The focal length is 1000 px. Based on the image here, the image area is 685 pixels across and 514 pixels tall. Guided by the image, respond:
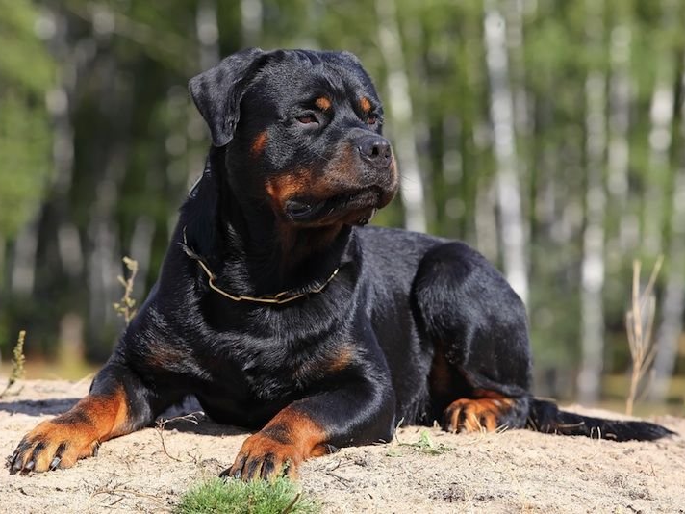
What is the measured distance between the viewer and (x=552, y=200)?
934 inches

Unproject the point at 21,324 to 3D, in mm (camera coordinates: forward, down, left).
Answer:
(24828, 1684, 7965)

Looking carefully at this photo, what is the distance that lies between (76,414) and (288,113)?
1561 millimetres

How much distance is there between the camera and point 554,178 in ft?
78.2

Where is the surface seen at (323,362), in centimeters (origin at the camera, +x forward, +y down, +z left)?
(442, 47, 8)

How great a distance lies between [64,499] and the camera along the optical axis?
3551mm

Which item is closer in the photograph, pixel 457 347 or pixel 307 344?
pixel 307 344

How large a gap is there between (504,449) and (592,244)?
642 inches

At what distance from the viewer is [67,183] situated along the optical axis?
26111 millimetres

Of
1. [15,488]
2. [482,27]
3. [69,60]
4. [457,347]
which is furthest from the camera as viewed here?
[69,60]

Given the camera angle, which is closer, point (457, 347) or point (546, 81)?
point (457, 347)

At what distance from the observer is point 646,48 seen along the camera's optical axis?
21.0 meters

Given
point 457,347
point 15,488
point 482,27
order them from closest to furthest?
point 15,488 → point 457,347 → point 482,27

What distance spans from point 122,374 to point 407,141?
1555cm

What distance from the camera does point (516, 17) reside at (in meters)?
19.7

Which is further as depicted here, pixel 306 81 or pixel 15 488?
pixel 306 81

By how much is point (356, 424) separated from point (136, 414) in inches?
39.8

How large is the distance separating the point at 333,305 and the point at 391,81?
52.1 feet

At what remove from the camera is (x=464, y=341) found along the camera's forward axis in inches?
214

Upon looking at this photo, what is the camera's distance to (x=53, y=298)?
2808cm

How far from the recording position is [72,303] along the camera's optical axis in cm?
2758

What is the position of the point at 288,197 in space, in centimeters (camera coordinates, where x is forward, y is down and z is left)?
(427, -25, 23)

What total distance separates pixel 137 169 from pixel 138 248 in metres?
2.17
